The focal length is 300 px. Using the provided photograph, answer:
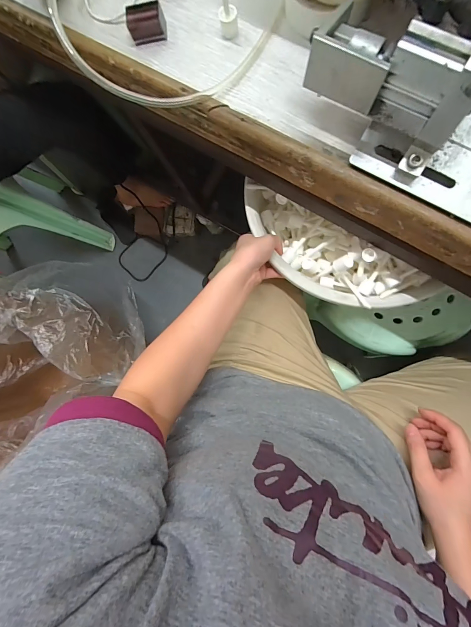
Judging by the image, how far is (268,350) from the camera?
1.386 ft

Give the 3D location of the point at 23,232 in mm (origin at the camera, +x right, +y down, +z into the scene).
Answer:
(-819, -313, 1169)

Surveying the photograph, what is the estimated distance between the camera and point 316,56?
23.0 cm

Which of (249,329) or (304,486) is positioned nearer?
(304,486)

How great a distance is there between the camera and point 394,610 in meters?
0.157

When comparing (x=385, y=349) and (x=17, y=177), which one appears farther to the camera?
(x=17, y=177)

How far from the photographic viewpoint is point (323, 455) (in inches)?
10.47

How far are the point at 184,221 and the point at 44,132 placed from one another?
1.443 ft

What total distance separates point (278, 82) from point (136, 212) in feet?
2.704

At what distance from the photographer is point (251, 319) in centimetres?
44.7

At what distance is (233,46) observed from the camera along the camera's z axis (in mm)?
326

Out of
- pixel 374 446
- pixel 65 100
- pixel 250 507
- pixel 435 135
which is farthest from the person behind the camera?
pixel 65 100

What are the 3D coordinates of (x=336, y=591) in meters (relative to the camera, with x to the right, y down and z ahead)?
(0.054, 0.150, 0.162)

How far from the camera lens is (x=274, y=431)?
0.295 meters

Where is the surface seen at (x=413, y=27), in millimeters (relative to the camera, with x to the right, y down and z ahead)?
(124, -200, 206)

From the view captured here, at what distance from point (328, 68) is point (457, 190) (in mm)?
155

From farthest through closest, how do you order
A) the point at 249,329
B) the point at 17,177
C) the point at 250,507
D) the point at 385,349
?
1. the point at 17,177
2. the point at 385,349
3. the point at 249,329
4. the point at 250,507

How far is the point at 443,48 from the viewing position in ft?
0.669

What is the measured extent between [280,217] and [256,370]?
24.5 cm

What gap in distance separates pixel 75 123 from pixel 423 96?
2.807 feet

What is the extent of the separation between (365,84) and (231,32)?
0.193 meters

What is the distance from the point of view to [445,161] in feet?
0.867

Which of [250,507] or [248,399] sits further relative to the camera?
[248,399]
